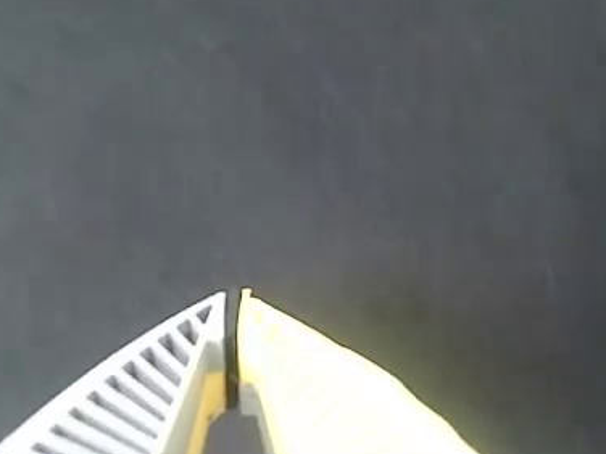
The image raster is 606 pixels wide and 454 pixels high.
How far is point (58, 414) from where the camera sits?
0.096 metres

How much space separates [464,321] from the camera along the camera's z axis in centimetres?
19.3

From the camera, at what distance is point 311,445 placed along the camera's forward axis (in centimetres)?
9.5

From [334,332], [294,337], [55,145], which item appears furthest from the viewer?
[55,145]

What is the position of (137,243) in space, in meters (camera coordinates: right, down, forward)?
(-0.047, 0.005, 0.208)

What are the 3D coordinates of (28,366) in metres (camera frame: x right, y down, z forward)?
(-0.073, 0.037, 0.195)

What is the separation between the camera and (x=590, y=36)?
0.228 meters

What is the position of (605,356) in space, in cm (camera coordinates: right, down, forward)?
(7.5, 3.2, 18.7)

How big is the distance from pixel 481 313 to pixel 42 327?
11.8cm

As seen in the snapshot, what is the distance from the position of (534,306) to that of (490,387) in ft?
0.081

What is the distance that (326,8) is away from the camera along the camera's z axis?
240mm

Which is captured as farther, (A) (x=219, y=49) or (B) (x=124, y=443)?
(A) (x=219, y=49)

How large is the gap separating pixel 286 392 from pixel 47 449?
0.033 meters

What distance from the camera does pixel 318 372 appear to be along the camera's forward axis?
0.110m

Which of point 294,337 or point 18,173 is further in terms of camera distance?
point 18,173

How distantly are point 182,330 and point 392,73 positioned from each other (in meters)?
0.134

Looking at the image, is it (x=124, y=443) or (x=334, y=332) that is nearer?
(x=124, y=443)

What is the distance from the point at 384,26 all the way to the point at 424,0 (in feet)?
0.056

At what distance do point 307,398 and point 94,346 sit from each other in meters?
0.108

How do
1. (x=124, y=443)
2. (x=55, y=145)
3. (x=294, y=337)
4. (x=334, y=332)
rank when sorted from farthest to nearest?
(x=55, y=145) → (x=334, y=332) → (x=294, y=337) → (x=124, y=443)

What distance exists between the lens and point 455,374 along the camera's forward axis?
0.187 meters

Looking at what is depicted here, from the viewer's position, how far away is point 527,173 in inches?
8.23

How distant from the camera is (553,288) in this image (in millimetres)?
195
